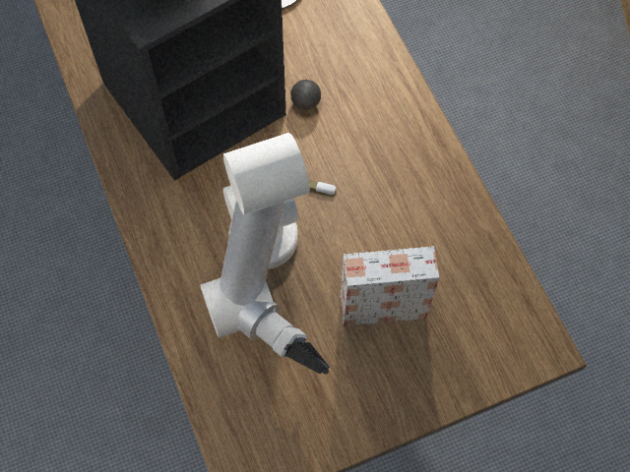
Operator: Depth estimate for the ball located at (305, 94), please. Use meters.
Robot: 2.02 m
Operator: Would you say the spot at (215, 313) or the spot at (476, 423) is farther from the camera?
Robot: the spot at (476, 423)
Operator: the spot at (166, 55) vs the spot at (288, 37), which is further away
Robot: the spot at (288, 37)
Operator: How far away from the viewer does the box located at (388, 285) sit? Use meters.
Robot: 1.69 m
Operator: What margin of depth does the spot at (27, 312) have over the spot at (327, 192)? Use meters.
Robot: 0.76 m
Operator: How far from the spot at (327, 192) is the ball located at (305, 94)? Use meters.
Robot: 0.22 m
Operator: distance from camera to the spot at (539, 104)? Use meters.
Robot: 3.05 m
Operator: what's the real distance the box located at (388, 285) to the spot at (288, 37)
Use meters.
Robot: 0.74 m
